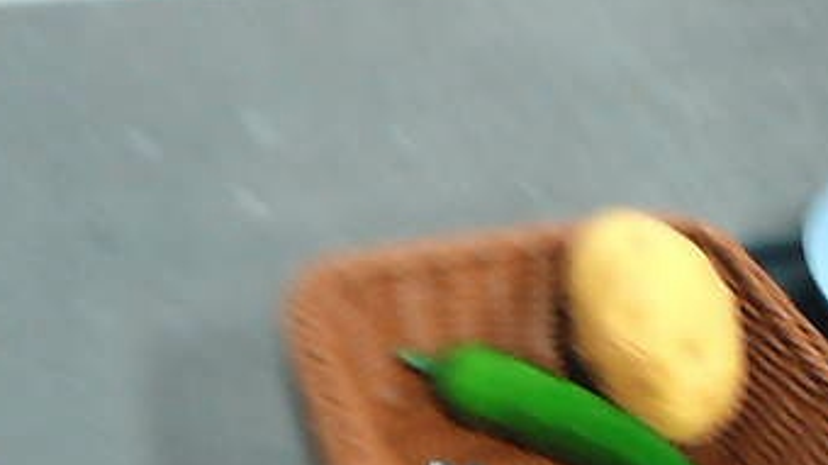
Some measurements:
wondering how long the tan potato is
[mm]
96
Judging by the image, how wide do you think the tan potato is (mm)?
63
